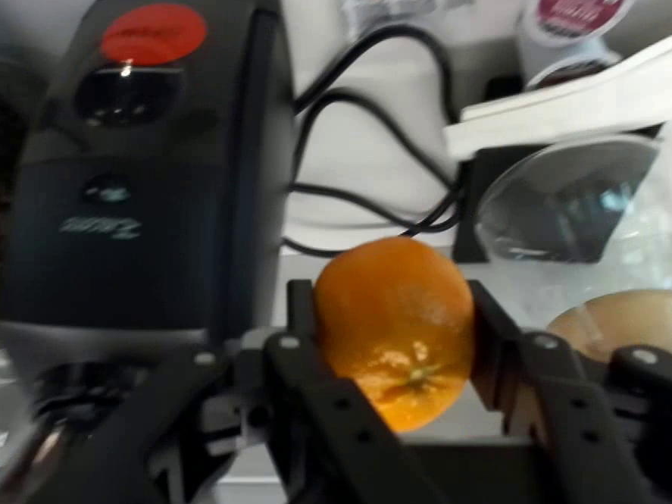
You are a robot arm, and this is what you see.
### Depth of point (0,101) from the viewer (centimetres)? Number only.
30.3

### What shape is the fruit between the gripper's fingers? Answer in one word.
Round

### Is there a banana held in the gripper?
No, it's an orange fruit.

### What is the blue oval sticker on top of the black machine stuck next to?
The oval sticker is red, not blue.

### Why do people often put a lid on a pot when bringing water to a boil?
A lid traps heat so the water boils faster.

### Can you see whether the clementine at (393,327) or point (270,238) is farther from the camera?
point (270,238)

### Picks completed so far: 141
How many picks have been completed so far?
141 picks

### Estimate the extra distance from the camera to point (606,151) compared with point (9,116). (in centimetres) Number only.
6.1

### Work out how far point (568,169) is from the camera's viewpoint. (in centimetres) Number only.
37.5

